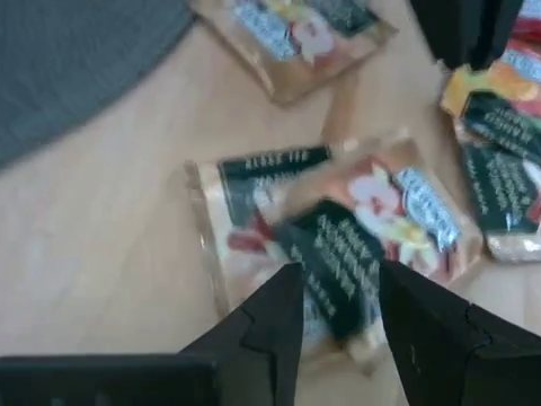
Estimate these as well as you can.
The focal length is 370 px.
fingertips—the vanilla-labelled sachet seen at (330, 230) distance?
1.6 centimeters

